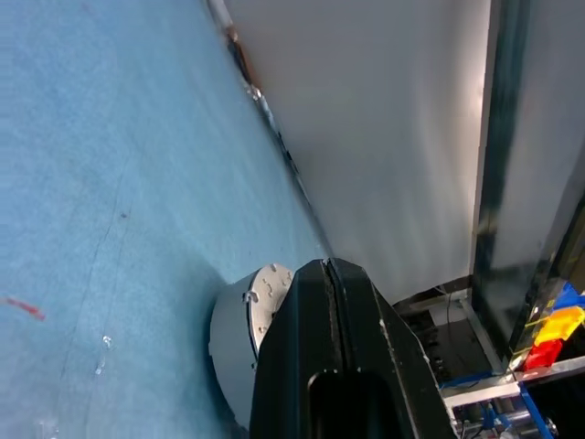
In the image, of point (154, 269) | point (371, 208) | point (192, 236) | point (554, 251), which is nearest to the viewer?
point (154, 269)

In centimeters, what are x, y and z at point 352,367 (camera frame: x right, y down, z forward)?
(1.0, 2.5, 6.1)

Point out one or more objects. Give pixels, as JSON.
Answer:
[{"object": "housing", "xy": [239, 319]}]

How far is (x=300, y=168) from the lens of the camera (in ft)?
2.499

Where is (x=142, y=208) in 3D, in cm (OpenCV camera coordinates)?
(-8.5, -0.8, 20.4)

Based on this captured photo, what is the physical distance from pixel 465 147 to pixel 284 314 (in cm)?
77.5

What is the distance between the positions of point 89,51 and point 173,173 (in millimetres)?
91

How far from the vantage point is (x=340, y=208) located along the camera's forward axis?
820 millimetres

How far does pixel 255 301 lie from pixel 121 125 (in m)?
0.133

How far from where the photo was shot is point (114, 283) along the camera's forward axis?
0.162m

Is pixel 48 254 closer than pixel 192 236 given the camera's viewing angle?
Yes

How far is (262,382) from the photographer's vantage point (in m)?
0.062

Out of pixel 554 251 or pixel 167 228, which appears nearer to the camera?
pixel 167 228

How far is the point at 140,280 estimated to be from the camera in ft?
0.590

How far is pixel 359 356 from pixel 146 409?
0.438ft

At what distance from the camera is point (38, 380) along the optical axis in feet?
0.373

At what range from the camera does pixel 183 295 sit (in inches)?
8.38

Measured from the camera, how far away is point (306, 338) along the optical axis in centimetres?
6.5
